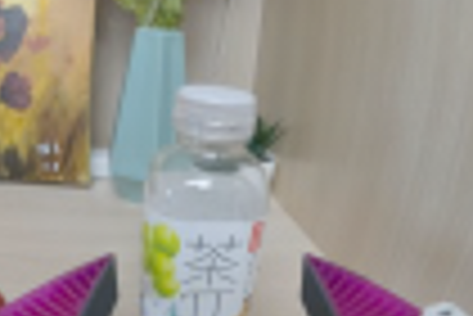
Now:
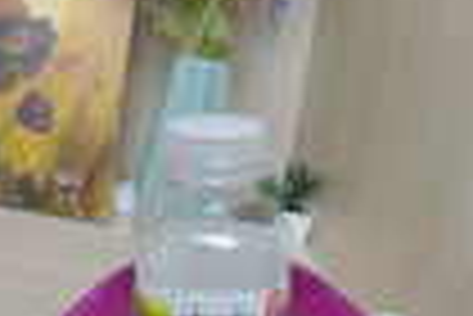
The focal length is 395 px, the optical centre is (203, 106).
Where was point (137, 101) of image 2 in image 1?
[106, 74]
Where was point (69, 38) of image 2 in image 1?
[40, 21]
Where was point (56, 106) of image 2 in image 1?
[33, 84]
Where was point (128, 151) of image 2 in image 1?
[100, 119]
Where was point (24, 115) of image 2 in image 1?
[5, 94]
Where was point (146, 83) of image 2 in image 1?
[112, 57]
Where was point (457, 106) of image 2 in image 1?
[383, 50]
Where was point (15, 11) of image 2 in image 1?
out of view
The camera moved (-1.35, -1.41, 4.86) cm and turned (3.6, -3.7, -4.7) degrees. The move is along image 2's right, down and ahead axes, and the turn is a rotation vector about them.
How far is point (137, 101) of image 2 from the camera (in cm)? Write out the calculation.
In image 1: (106, 74)
Lens distortion: small
Corrected for the turn = (106, 74) rotated by (-3.6, 3.7, 4.7) degrees = (135, 92)
Parallax in y = 92 − 101 = -9 px, too small to triangulate
Estimated depth ≈ 50.9 cm
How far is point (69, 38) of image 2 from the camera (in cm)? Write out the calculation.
In image 1: (40, 21)
Lens distortion: too large to triangulate
Estimated depth ≈ 42.3 cm
